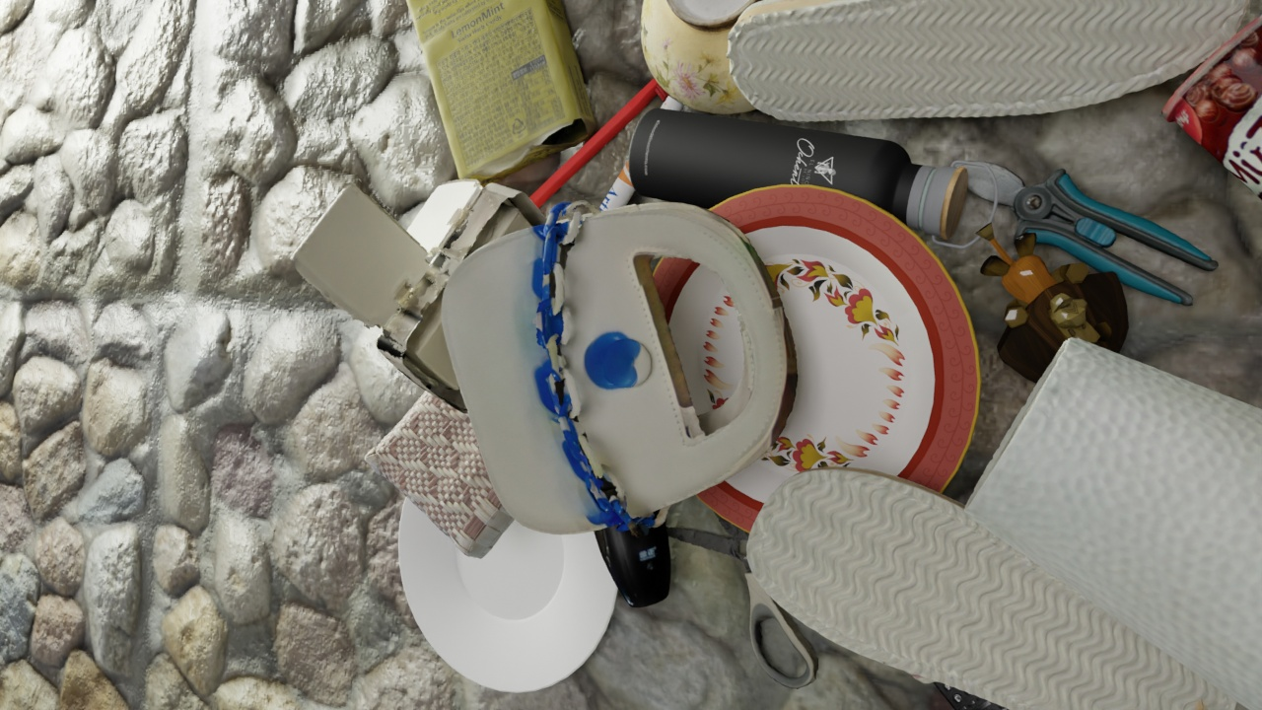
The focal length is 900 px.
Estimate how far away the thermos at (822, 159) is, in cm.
57.4
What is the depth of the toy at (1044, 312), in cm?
50.3
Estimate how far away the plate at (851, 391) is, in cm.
57.1
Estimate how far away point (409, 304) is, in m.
0.558
